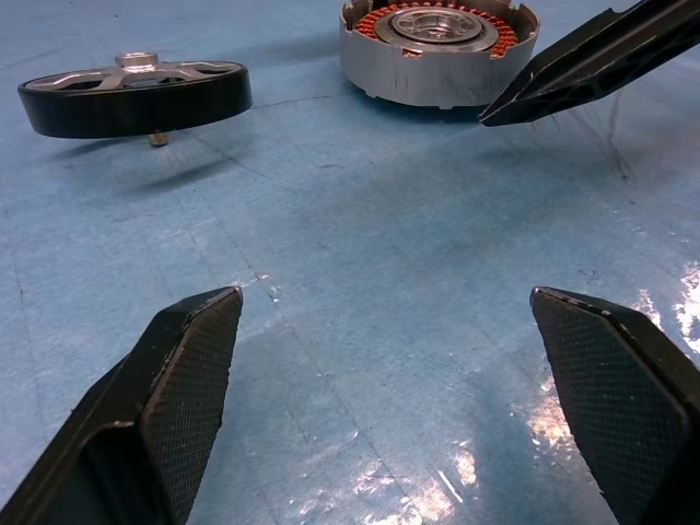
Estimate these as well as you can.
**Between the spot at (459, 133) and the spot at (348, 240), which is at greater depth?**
The spot at (459, 133)

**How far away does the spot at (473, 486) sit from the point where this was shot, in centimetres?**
9.8 centimeters

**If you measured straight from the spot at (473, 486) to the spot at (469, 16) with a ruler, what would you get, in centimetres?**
21.6 centimeters

